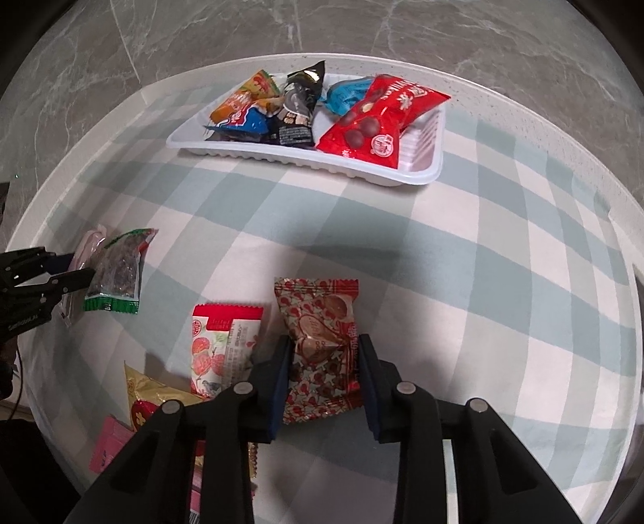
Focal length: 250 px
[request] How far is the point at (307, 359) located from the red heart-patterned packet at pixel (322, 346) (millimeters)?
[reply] 9 mm.
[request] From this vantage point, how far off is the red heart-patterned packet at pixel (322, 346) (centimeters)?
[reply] 10.8 cm.
